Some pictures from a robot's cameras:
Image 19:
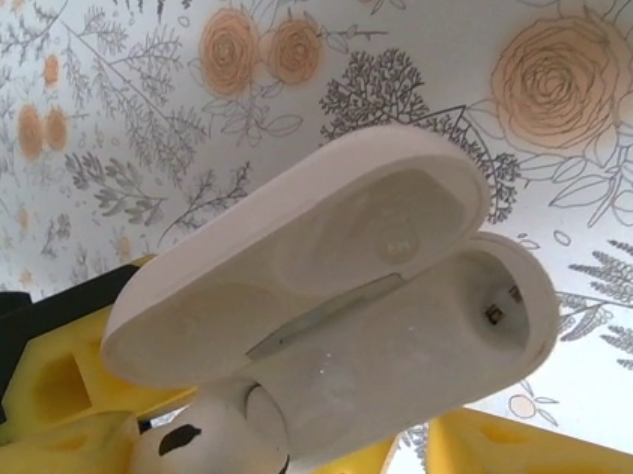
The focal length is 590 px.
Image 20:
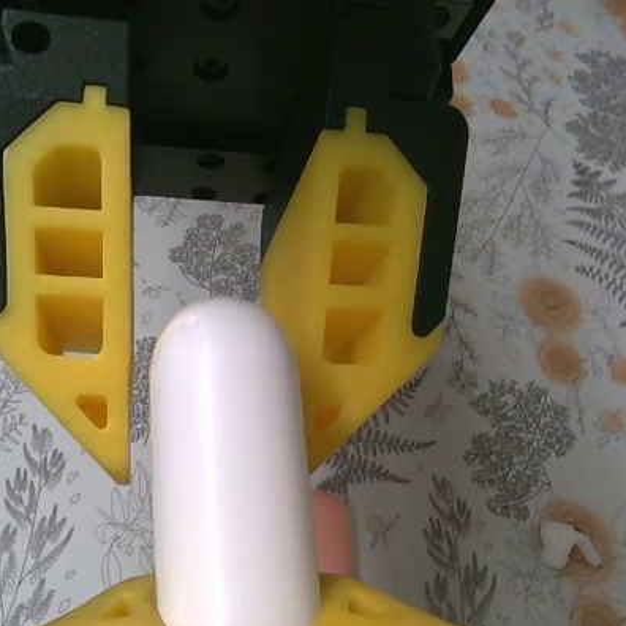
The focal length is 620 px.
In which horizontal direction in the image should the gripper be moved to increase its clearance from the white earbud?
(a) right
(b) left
b
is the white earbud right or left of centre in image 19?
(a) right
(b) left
b
